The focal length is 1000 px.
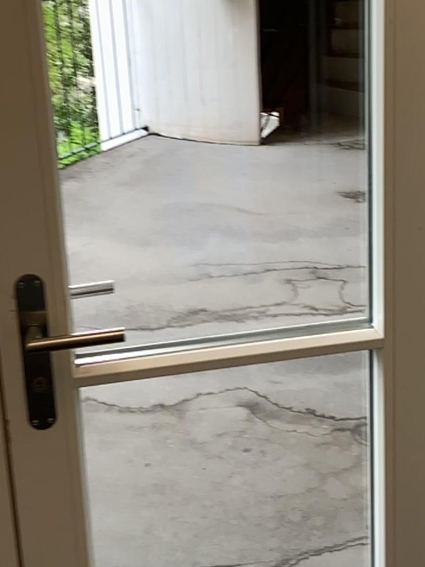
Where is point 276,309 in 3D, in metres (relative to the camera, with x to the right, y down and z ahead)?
(0.25, 0.10, 3.99)

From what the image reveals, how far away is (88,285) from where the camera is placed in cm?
412

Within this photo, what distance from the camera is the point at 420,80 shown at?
53.7 inches

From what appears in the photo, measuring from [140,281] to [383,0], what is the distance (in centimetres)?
290

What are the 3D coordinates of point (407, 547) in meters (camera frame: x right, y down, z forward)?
(0.31, 0.42, 1.64)

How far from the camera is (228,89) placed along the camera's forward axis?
3968mm

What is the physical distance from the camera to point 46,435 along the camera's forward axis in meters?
1.47

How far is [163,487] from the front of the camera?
2825mm

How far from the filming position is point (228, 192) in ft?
13.5

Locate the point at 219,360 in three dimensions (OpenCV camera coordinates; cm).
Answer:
(1, 11, 143)

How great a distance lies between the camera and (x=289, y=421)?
10.3ft

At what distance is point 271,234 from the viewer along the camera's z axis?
418 cm

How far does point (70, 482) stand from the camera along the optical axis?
1.52 meters
